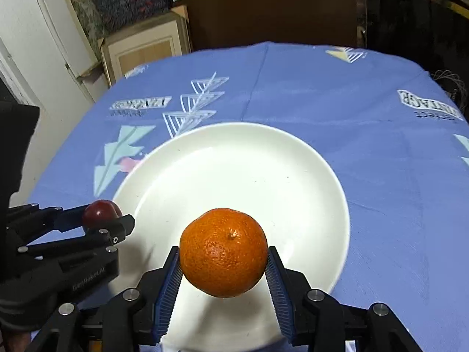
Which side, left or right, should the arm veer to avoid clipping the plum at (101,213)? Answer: right
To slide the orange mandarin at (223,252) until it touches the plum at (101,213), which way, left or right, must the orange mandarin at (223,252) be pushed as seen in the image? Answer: left
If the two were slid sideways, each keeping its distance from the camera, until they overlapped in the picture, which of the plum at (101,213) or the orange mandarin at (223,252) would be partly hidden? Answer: the plum
